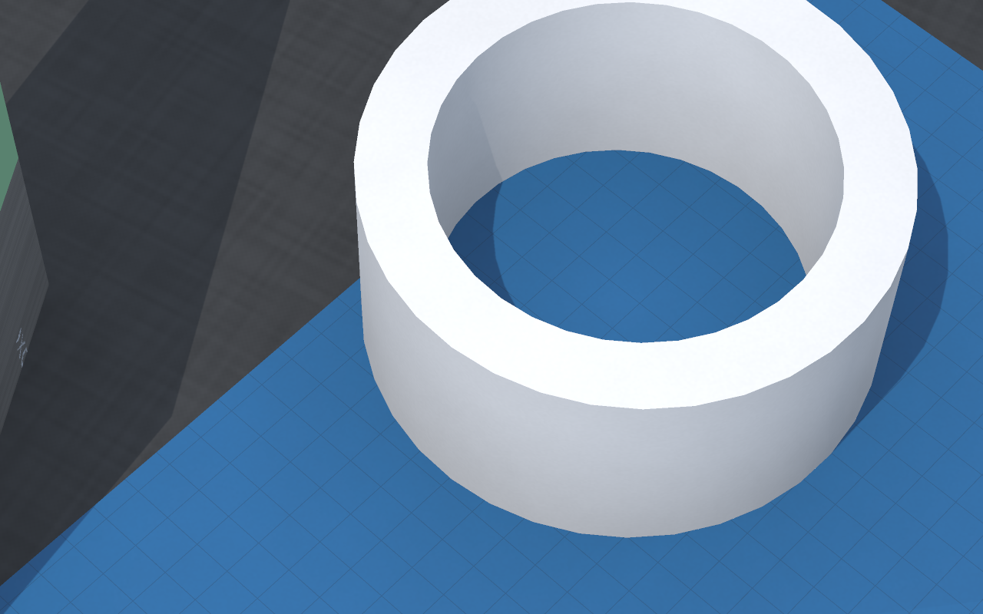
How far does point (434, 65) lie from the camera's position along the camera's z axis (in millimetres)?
486

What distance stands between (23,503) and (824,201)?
0.532ft

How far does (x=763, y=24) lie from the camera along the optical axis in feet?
1.614

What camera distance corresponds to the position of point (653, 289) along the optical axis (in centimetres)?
51.7

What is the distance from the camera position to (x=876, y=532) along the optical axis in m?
0.489

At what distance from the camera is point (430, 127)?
478 mm

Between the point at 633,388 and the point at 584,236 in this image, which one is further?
the point at 584,236

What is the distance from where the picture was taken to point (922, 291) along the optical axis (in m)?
0.518

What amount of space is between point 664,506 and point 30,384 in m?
0.126

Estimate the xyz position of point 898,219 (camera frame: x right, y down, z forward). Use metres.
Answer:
(0.073, -0.016, 0.469)

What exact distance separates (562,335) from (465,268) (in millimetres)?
22

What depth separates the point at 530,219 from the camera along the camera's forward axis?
20.69 inches

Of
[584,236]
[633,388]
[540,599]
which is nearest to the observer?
[633,388]

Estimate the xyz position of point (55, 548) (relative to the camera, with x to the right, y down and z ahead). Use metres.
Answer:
(-0.081, 0.045, 0.485)

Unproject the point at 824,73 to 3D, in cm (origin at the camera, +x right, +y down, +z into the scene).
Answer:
(6.2, -4.4, 48.6)

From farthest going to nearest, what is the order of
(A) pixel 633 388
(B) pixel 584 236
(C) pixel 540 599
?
(B) pixel 584 236 > (C) pixel 540 599 > (A) pixel 633 388

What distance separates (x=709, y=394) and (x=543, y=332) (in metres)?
0.031

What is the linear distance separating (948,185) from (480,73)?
105mm

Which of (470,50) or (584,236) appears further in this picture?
(584,236)

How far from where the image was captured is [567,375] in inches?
17.72

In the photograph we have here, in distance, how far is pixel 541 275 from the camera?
0.518 metres

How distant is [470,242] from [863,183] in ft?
0.288
